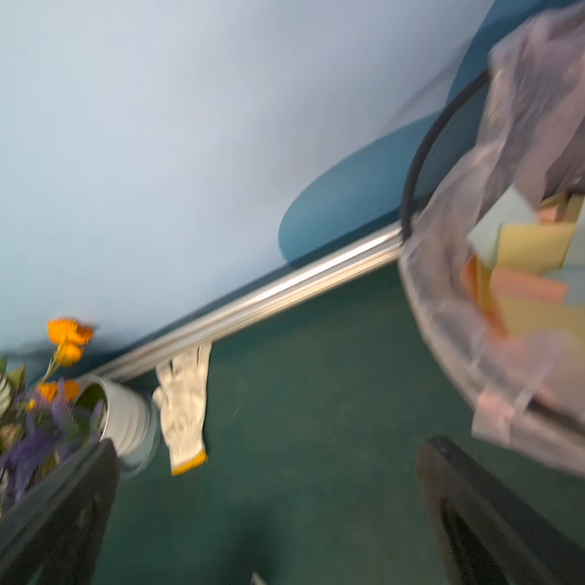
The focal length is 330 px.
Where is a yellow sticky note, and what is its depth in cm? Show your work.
Position in the image: (531, 246)
Opposite edges: (497, 250), (568, 247)
Size in the image = √((568 - 497)² + (250 - 247)²) = 71 px
Physical size ≈ 5.5 cm
Distance from the camera = focal length · physical size / size in the image = 330 · 5.5 / 71 = 25.6 cm
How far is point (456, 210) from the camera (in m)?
0.234
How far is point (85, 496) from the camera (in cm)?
8.3
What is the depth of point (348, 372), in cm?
46.2
